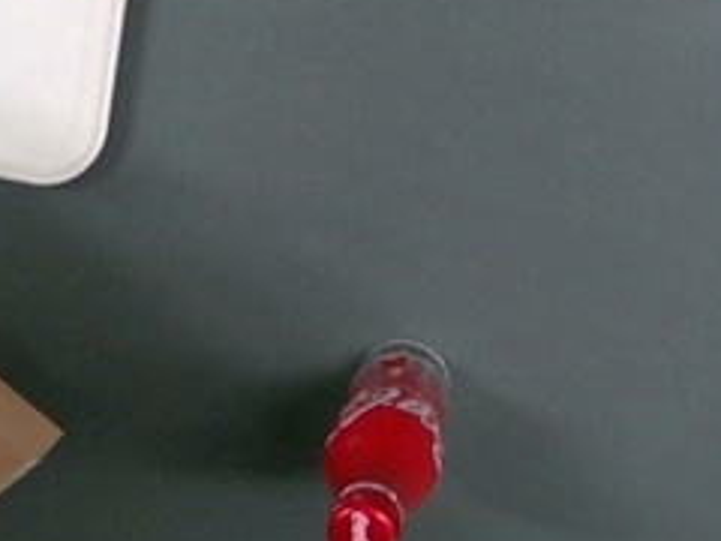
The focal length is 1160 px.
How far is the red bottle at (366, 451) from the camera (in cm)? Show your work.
Physical span: about 5.1 cm
Endpoints: (325, 448), (439, 459)
Apparent span = sqrt((439 - 325)^2 + (459 - 448)^2) = 115 px
Distance = focal length * physical span / apparent span = 1160 * 5.1 / 115 = 51.4 cm
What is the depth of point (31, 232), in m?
0.62
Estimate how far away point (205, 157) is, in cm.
61.5
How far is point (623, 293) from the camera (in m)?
0.62
